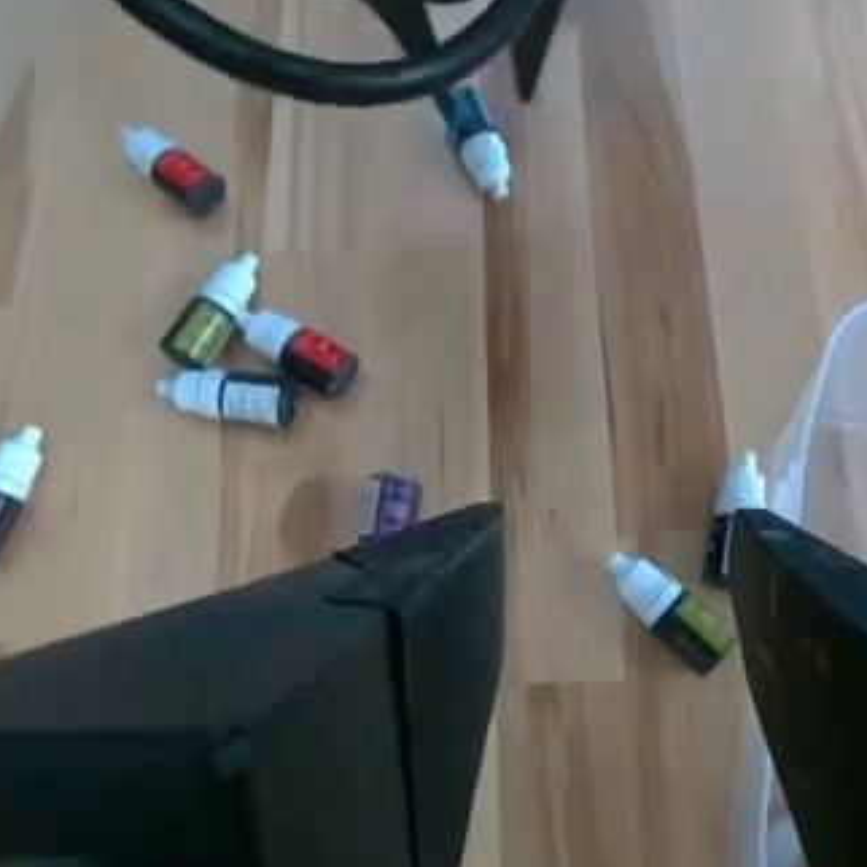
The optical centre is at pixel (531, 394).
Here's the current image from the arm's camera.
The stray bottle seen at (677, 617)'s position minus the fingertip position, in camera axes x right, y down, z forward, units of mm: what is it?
(30, 53, 173)
